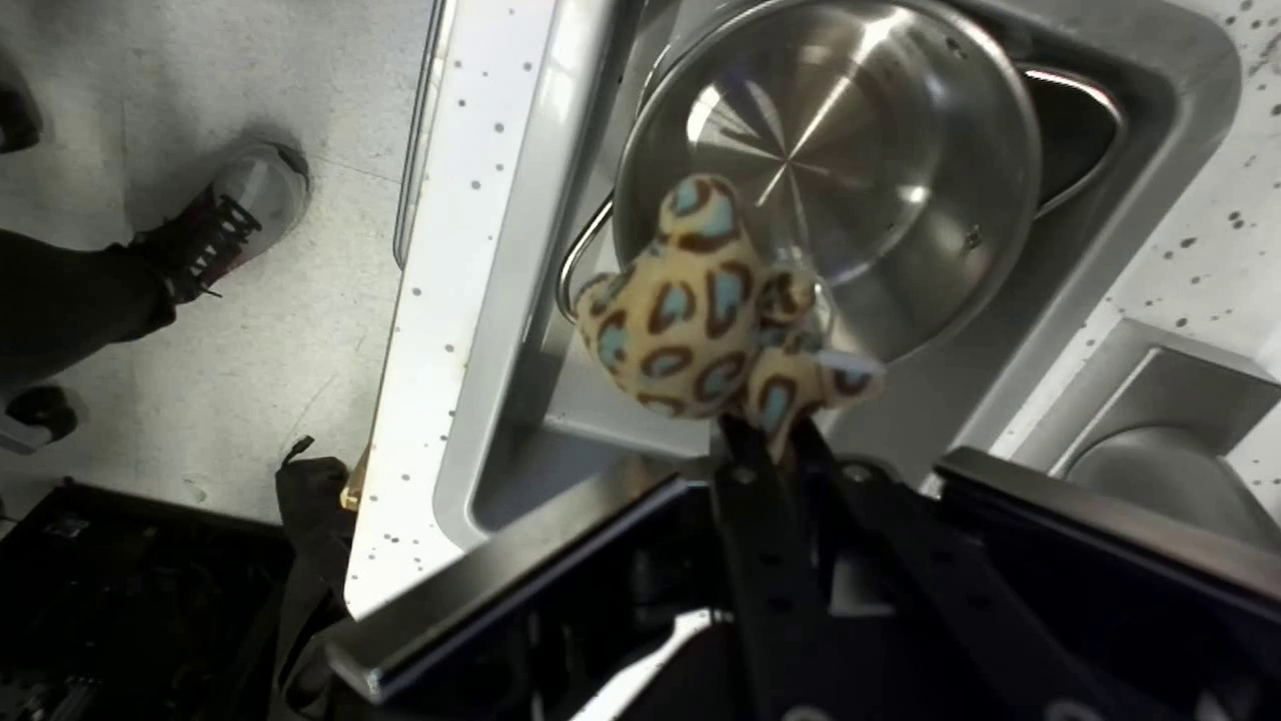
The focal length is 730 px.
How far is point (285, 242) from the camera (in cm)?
82.7
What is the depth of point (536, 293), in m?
0.229
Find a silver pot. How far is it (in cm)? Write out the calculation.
Pixel: (861, 66)
Edge pixels: (626, 143), (1036, 198)
Span in pixels = sqrt((1036 - 626)**2 + (198 - 143)**2) = 414 px
Physical span ~ 11.6 cm
Distance from the camera = focal length * physical span / span in pixels = 730 * 11.6 / 414 = 20.5 cm
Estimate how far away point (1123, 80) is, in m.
0.200
